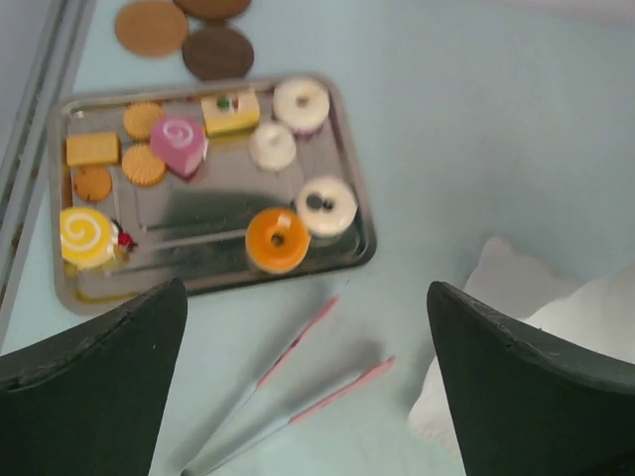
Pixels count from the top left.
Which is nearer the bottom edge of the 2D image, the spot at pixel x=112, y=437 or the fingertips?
The spot at pixel x=112, y=437 is closer to the bottom edge than the fingertips.

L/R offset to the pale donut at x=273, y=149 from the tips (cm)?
3.9 cm to the left to line up with the pale donut at x=273, y=149.

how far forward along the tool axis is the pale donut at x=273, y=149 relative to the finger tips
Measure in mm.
Approximately 325 mm.

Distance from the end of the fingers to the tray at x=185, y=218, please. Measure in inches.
Estimated at 14.3 in.

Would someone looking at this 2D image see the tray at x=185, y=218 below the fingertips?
No.

